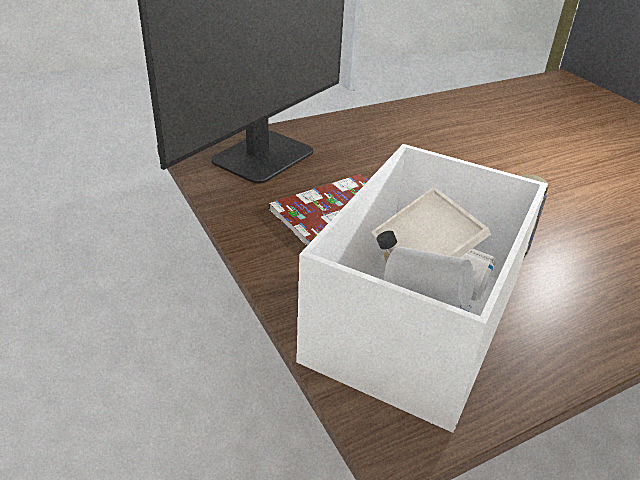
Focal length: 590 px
<question>Tell me how far into the scene the monitor located at column 237, row 75 sits, measured from the camera. I need it in m.</question>
<answer>1.26 meters</answer>
<question>camera to the tray located at column 435, row 226 distance pls
I need it in m.</question>
<answer>0.93 meters</answer>
<question>Point column 326, row 214 closer than 2 meters to the lens?</question>
<answer>Yes</answer>
<question>If I'm looking through this camera, how far away is point column 203, row 307 in m?</question>
<answer>2.12 meters</answer>
<question>i need the depth for the cap located at column 386, row 240
I need it in m.</question>
<answer>0.91 meters</answer>
